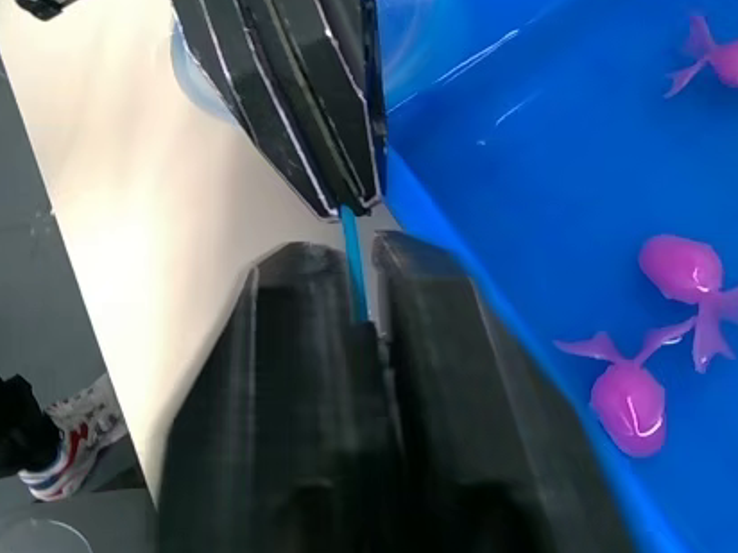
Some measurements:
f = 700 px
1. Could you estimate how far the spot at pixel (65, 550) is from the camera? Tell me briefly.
In this image, the depth of the spot at pixel (65, 550) is roughly 37.1cm.
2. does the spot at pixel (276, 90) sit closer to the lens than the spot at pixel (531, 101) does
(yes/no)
yes
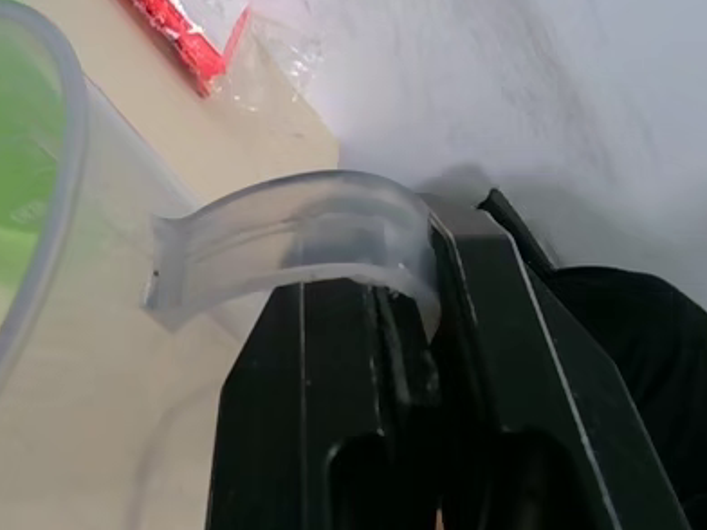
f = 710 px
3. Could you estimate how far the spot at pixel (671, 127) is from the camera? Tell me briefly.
In this image, the depth of the spot at pixel (671, 127) is roughly 80.4cm.
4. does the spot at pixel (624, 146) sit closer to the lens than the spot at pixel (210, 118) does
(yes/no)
no
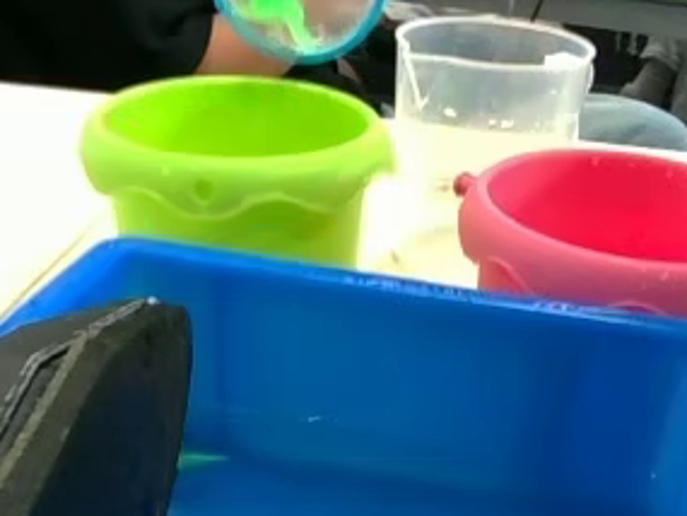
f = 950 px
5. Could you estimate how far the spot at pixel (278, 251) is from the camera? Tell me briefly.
In this image, the depth of the spot at pixel (278, 251) is roughly 34.3cm.
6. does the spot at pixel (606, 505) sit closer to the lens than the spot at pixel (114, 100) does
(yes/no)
yes
